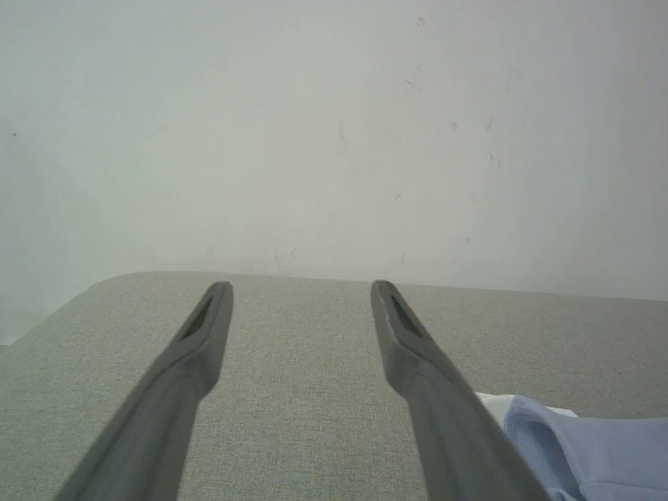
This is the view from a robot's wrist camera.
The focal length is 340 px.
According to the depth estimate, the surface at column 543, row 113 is 605 millimetres from the camera.
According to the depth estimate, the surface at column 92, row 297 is 481 millimetres from the camera.
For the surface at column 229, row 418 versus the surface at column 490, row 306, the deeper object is the surface at column 490, row 306.
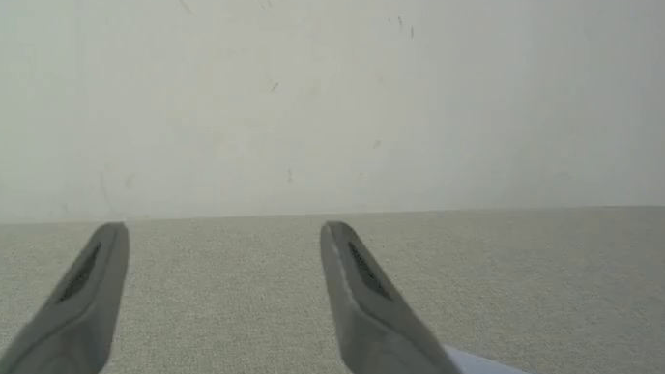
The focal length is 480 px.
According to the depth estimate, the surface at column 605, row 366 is 342 millimetres from the camera.
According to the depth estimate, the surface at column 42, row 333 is 67 millimetres from the camera.
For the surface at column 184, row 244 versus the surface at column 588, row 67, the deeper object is the surface at column 588, row 67.
